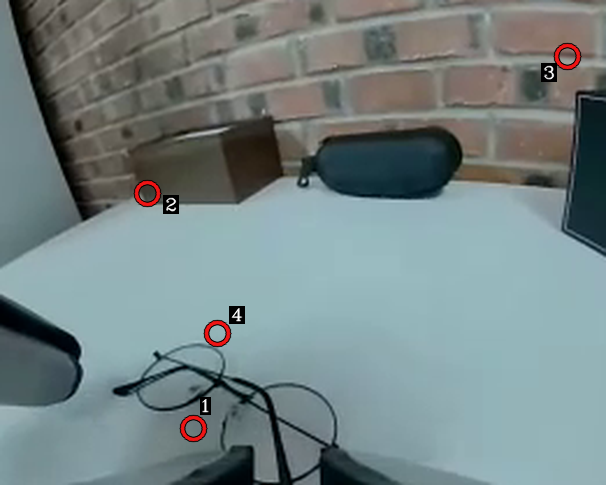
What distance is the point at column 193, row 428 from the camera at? Approx. 15.8 centimeters
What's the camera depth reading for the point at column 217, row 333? Approx. 22.8 centimeters
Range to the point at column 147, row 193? Approx. 53.9 centimeters
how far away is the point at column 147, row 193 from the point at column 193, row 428 Approx. 46.3 centimeters
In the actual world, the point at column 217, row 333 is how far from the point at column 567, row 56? Approx. 44.2 centimeters
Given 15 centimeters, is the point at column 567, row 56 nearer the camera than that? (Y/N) N
